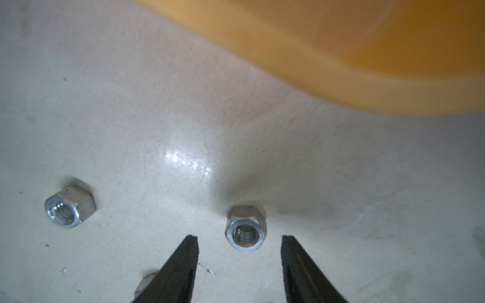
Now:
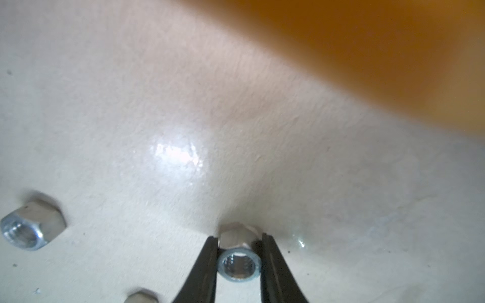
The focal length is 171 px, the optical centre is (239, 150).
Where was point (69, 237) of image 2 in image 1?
[97, 219]
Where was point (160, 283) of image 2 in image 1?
hidden
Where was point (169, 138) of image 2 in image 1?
[188, 133]
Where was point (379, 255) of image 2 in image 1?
[369, 241]
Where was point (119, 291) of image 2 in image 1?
[136, 272]
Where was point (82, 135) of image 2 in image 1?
[117, 130]
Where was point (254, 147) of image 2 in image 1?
[258, 142]
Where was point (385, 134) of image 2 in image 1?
[368, 131]
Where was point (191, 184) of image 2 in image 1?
[204, 173]
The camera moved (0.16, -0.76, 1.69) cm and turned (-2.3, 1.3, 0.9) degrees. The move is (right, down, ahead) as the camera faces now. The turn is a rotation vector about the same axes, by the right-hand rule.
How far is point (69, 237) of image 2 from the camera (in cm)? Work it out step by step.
Same point in image 1: (97, 219)
Lens distortion: small, but non-square pixels can throw off triangulation
Depth by eye ≈ 11.1 cm
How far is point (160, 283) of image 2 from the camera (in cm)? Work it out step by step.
Same point in image 1: hidden, so can't triangulate
Depth by eye ≈ 12.1 cm
